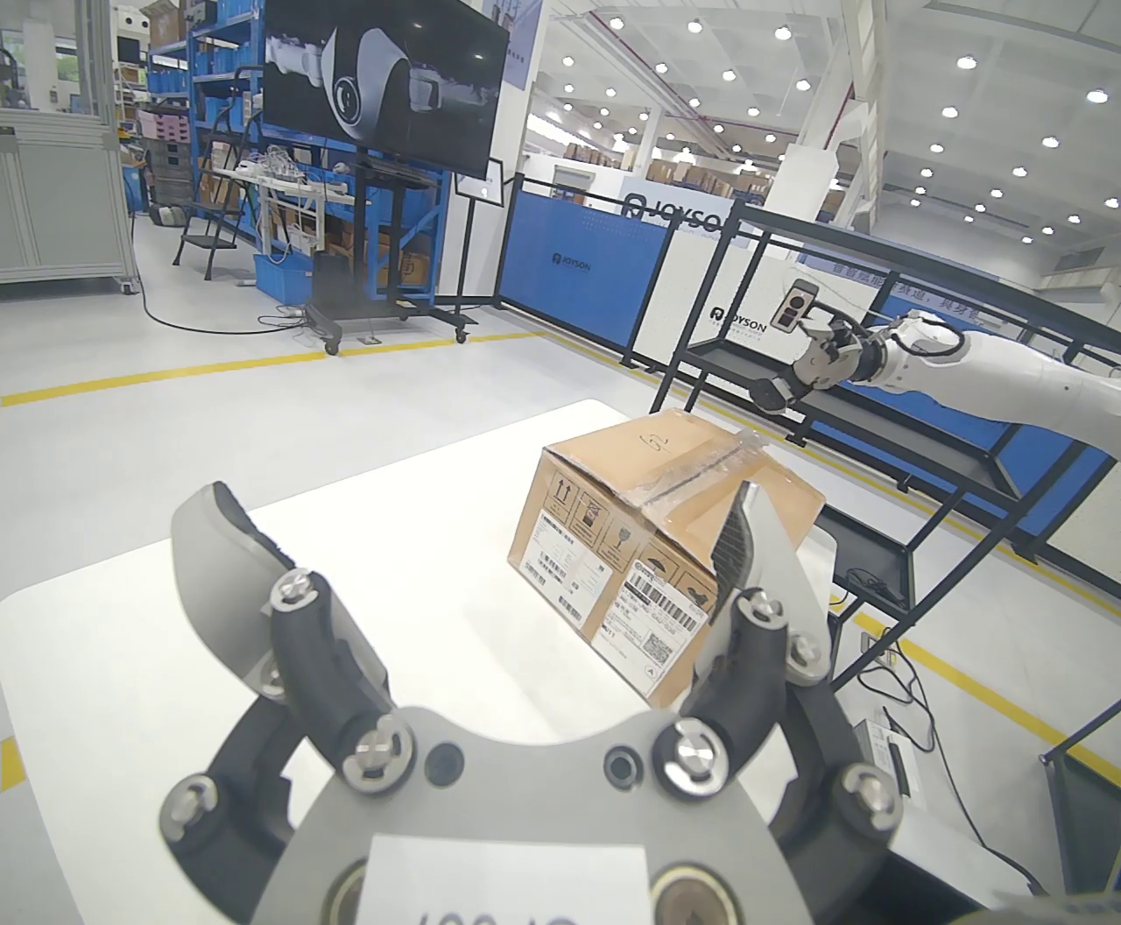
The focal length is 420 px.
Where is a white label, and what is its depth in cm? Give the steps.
Pixel: (558, 563)
Edge pixels: (528, 542), (597, 599)
Apparent size = √((597 − 528)² + (599 − 542)²) = 89 px
True size ≈ 9.8 cm
Distance from the camera = focal length × true size / apparent size = 420 × 9.8 / 89 = 46.2 cm
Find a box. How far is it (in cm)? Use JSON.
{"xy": [632, 502], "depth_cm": 37.4}
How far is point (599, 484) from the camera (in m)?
0.398
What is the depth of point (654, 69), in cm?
447.9
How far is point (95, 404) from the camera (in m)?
1.493
